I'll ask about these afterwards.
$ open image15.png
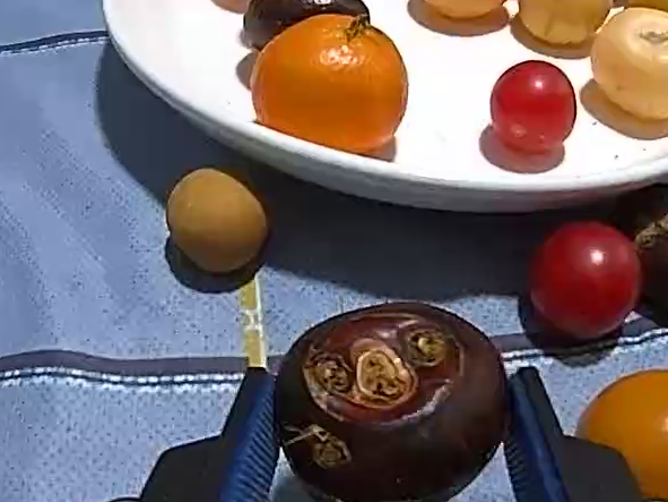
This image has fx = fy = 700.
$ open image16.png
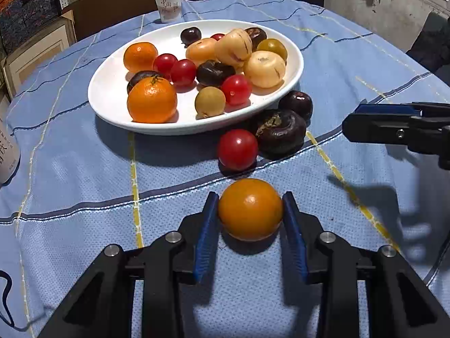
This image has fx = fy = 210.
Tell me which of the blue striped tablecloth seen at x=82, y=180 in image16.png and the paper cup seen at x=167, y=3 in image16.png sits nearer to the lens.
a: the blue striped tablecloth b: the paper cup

a

